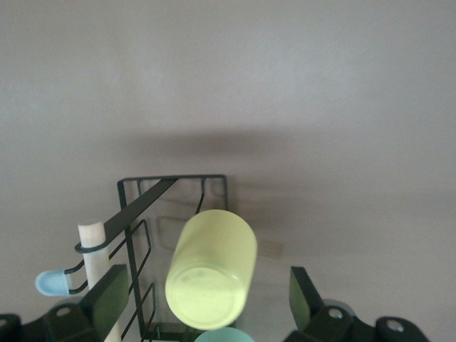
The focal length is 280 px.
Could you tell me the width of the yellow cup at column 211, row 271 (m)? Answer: 0.059
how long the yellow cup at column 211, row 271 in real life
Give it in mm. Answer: 96
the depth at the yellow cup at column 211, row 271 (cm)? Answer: 18.6
